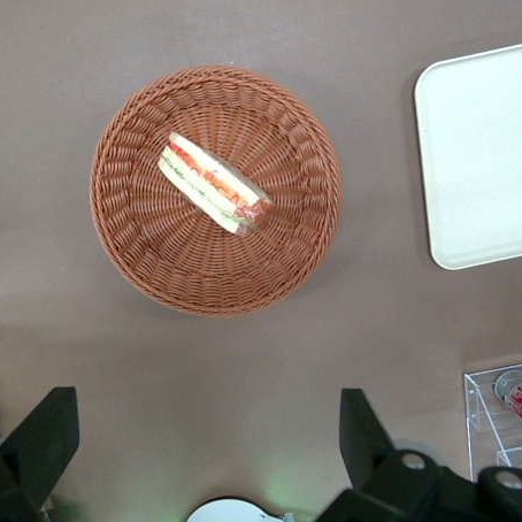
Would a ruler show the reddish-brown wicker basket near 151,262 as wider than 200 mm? yes
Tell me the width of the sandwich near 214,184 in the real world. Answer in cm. approx. 5.5 cm
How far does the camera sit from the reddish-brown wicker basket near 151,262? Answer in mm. approx. 569 mm
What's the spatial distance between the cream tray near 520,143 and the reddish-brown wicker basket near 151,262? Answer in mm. approx. 492 mm
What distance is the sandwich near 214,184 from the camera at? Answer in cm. approx. 47.0 cm
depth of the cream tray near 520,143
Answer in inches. approx. 22.1 in
